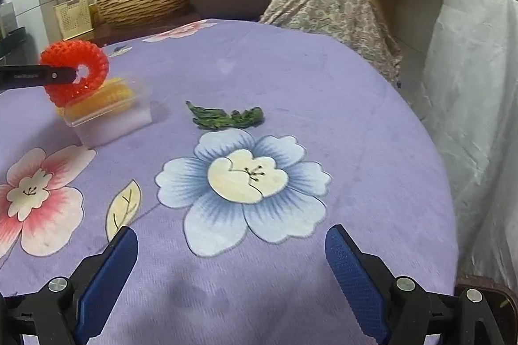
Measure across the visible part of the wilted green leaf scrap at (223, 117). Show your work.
Actual span ≈ 7.5 cm
Opposite edges: (192, 115), (264, 120)
Span in the image = √((264 - 192)² + (120 - 115)²) = 72 px
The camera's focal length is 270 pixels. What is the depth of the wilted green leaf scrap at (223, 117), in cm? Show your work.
Depth = focal length · actual span / span in the image = 270 · 7.5 / 72 = 28.1 cm
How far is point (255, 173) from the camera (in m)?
0.223
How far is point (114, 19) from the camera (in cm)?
76.9
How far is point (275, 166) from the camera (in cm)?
22.7
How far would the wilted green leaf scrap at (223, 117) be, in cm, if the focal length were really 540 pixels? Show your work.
Depth = focal length · actual span / span in the image = 540 · 7.5 / 72 = 56.2 cm
